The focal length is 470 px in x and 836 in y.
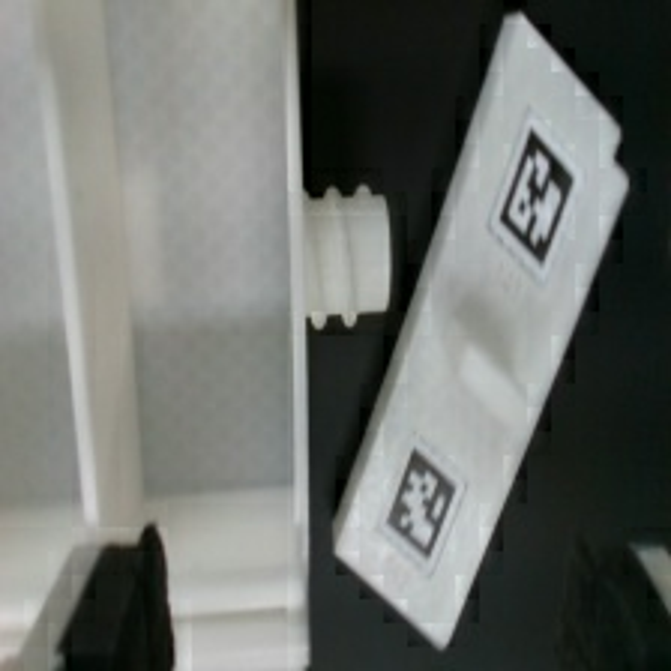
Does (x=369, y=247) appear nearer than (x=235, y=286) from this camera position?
Yes

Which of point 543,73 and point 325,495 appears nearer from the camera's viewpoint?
point 543,73

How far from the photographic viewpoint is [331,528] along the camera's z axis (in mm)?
193

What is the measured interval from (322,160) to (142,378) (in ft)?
0.259

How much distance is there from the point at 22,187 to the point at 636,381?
234mm

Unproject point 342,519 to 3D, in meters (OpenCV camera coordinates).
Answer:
(0.001, 0.041, 0.183)

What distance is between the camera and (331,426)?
0.186 meters

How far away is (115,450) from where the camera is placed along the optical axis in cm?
15.2

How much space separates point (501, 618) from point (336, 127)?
13.9 cm

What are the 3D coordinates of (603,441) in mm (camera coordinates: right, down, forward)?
(110, 26, 198)

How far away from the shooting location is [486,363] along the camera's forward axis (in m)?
0.155

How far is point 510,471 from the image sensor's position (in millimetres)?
182

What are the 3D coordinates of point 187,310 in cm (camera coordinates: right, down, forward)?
(-5.5, -0.4, 17.0)

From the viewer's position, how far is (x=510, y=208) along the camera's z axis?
16.5 cm

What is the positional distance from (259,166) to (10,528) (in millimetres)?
119

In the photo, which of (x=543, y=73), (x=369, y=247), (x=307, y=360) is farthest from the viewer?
(x=307, y=360)

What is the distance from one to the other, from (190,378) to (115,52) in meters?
0.066

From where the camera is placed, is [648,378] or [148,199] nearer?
[148,199]

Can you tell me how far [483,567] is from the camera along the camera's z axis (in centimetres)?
20.3

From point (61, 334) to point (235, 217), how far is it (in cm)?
6.6

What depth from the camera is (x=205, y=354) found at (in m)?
0.173

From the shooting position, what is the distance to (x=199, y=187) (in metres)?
0.163

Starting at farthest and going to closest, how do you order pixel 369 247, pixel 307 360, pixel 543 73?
pixel 307 360
pixel 543 73
pixel 369 247
